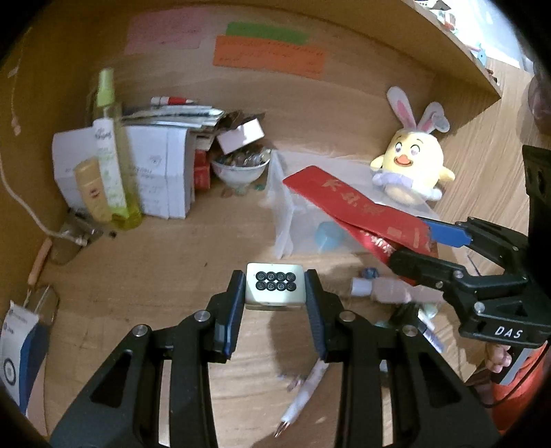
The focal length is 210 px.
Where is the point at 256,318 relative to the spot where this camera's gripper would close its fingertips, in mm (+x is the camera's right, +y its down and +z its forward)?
(-18, 60, 63)

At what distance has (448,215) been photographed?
38.3 centimetres

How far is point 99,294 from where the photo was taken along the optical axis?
0.548ft

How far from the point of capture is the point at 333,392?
0.456 ft

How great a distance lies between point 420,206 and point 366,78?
0.961 ft

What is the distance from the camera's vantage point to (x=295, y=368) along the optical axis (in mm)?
157

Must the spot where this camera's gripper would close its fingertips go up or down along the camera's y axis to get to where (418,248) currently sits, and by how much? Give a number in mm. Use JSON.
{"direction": "up", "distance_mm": 18}

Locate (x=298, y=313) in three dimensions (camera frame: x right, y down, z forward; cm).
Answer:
(2.4, 9.4, 20.5)

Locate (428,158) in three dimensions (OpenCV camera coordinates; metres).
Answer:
(0.321, -0.135, 0.344)

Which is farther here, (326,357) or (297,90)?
(297,90)

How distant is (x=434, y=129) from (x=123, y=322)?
64.9cm

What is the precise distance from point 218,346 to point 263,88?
0.402 m

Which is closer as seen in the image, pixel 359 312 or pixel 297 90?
pixel 359 312

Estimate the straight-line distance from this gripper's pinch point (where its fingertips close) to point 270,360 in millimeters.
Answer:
94

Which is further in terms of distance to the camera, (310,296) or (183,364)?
(310,296)

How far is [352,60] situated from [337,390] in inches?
20.80

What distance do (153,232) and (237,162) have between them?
170mm

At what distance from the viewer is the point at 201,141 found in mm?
281

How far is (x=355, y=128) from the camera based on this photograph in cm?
42.6

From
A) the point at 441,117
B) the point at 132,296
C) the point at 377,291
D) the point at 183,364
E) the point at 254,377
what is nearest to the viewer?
the point at 183,364

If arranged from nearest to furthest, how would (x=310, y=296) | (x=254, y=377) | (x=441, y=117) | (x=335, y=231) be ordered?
(x=310, y=296) < (x=254, y=377) < (x=335, y=231) < (x=441, y=117)

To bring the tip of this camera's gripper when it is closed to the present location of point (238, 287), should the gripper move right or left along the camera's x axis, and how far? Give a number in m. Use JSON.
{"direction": "left", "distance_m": 0.018}

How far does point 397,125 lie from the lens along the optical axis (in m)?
0.432

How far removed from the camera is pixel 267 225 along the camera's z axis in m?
0.308

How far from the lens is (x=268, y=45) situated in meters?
0.283

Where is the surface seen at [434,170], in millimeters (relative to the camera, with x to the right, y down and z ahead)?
(338, -110, 346)

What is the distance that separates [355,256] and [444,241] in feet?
0.489
